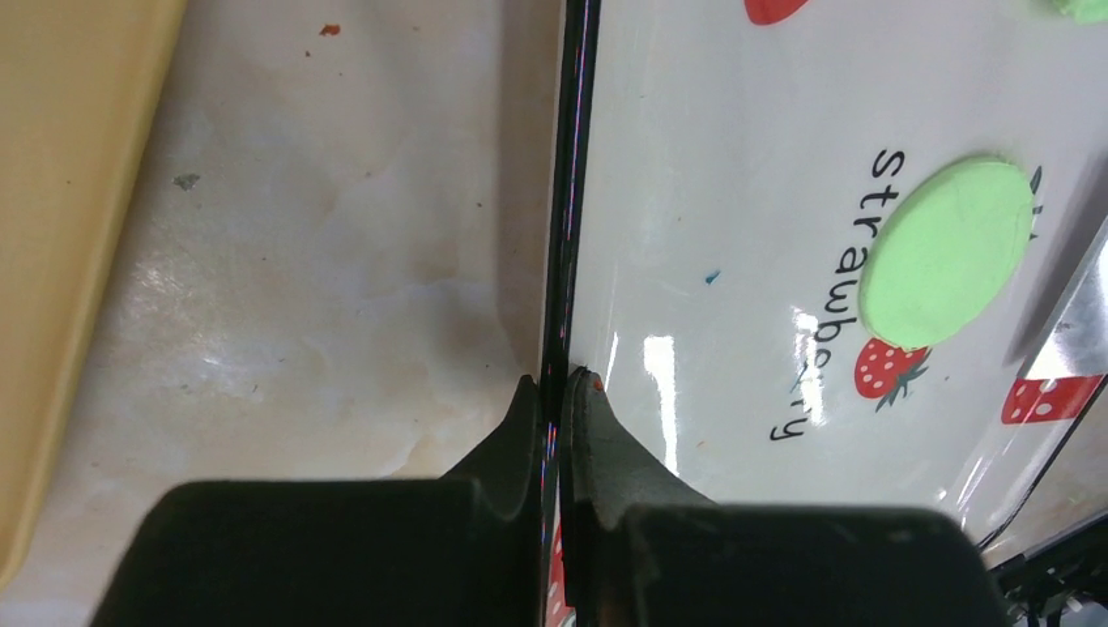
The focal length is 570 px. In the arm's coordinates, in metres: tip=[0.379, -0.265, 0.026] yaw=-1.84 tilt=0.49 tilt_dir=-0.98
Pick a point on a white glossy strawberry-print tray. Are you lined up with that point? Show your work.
White glossy strawberry-print tray: pixel (779, 123)
Where the gripper would land: (551, 366)
Gap right in the image ~ 0.060 m
Gap up in the image ~ 0.062 m
Image right, in the arm's axes = (cos(yaw), sin(yaw)) = (cos(-1.84), sin(-1.84)) = (-0.266, -0.964)
Image up, in the arm's axes = (-sin(yaw), cos(yaw)) = (0.964, -0.266)
Move = gap right * image right + gap up * image up = 0.060 * (-0.266, -0.964) + 0.062 * (0.964, -0.266) = (0.044, -0.074) m
Target = tip + move = (0.379, -0.265) + (0.044, -0.074) = (0.423, -0.339) m
Length of the move = sqrt(0.044**2 + (-0.074)**2) = 0.086 m
Lined up (within 0.02 m)? 0.086 >= 0.02, so no
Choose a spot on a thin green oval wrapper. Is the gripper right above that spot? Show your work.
Thin green oval wrapper: pixel (955, 234)
Where the gripper would land: (551, 366)
Gap right in the image ~ 0.134 m
Gap up in the image ~ 0.025 m
Image right, in the arm's axes = (cos(yaw), sin(yaw)) = (cos(-1.84), sin(-1.84)) = (-0.266, -0.964)
Image up, in the arm's axes = (-sin(yaw), cos(yaw)) = (0.964, -0.266)
Move = gap right * image right + gap up * image up = 0.134 * (-0.266, -0.964) + 0.025 * (0.964, -0.266) = (-0.012, -0.136) m
Target = tip + move = (0.379, -0.265) + (-0.012, -0.136) = (0.367, -0.401) m
Length of the move = sqrt((-0.012)**2 + (-0.136)**2) = 0.137 m
Lined up (within 0.02 m)? 0.137 >= 0.02, so no
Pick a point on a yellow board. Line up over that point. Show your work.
Yellow board: pixel (86, 51)
Where the gripper would land: (551, 366)
Gap right in the image ~ -0.079 m
Gap up in the image ~ 0.082 m
Image right, in the arm's axes = (cos(yaw), sin(yaw)) = (cos(-1.84), sin(-1.84)) = (-0.266, -0.964)
Image up, in the arm's axes = (-sin(yaw), cos(yaw)) = (0.964, -0.266)
Move = gap right * image right + gap up * image up = -0.079 * (-0.266, -0.964) + 0.082 * (0.964, -0.266) = (0.100, 0.054) m
Target = tip + move = (0.379, -0.265) + (0.100, 0.054) = (0.479, -0.211) m
Length of the move = sqrt(0.100**2 + 0.054**2) = 0.114 m
Lined up to begin with (within 0.02 m)? 0.114 >= 0.02, so no
